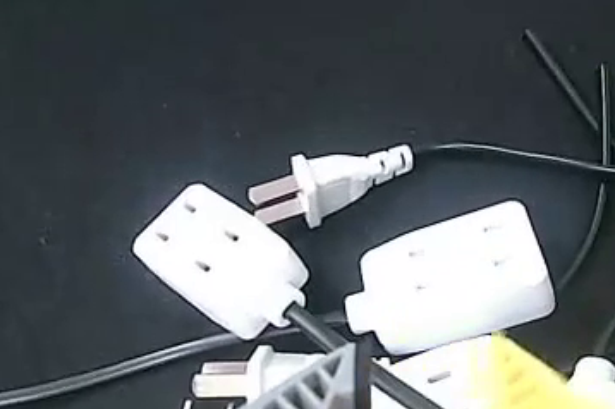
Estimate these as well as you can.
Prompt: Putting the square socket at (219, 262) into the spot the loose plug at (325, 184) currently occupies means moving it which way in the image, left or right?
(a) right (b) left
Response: a

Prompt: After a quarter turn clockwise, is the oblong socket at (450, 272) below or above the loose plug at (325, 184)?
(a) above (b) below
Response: b

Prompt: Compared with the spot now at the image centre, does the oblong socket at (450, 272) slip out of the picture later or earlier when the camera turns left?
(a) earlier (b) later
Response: a

